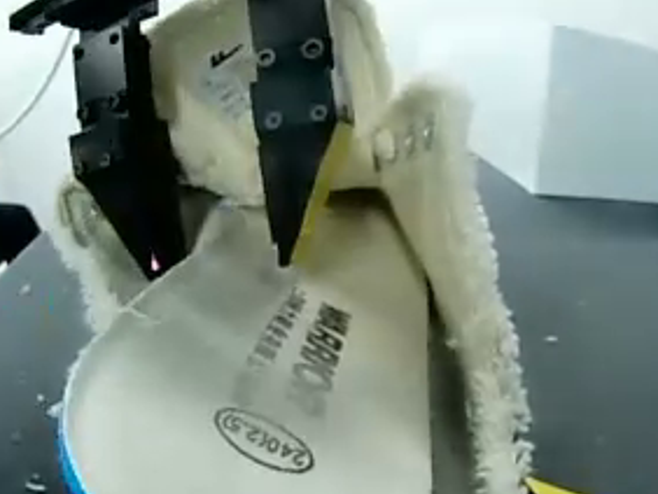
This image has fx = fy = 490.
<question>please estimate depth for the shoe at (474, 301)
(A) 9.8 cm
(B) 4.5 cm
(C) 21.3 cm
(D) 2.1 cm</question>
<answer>A</answer>
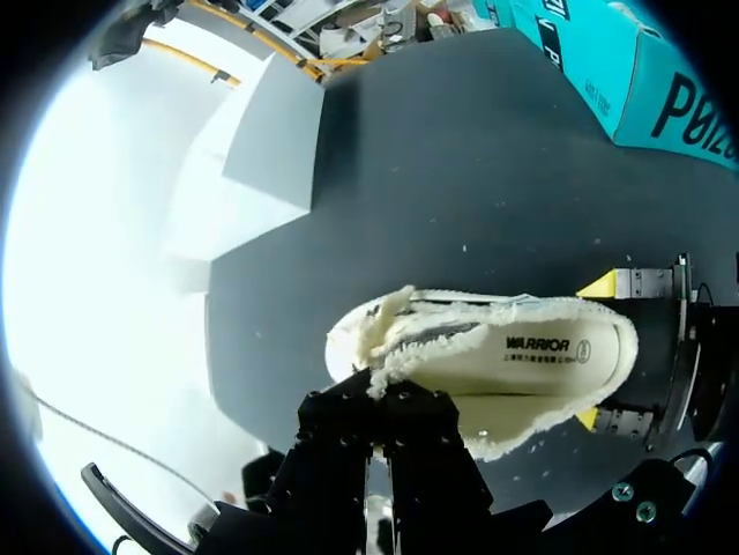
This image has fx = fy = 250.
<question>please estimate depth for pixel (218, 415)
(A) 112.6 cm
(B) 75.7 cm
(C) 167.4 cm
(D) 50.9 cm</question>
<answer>A</answer>
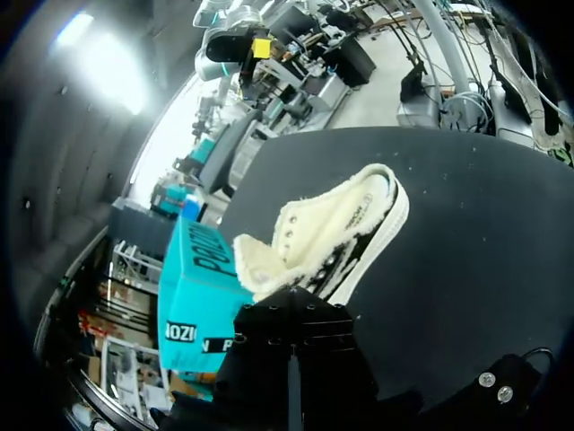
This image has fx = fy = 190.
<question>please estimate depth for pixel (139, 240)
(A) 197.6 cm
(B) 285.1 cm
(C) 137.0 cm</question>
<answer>C</answer>
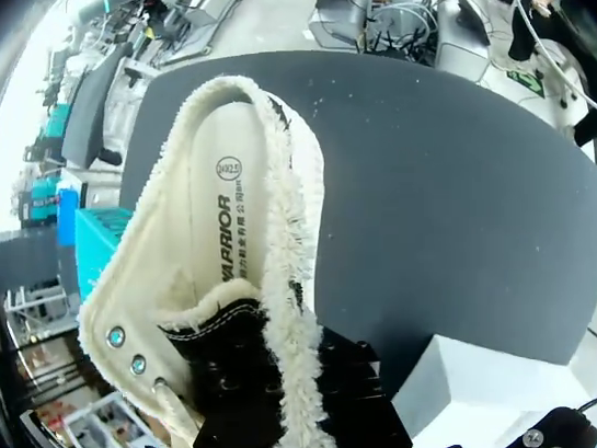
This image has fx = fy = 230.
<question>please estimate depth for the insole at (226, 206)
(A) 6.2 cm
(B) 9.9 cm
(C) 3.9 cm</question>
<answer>B</answer>
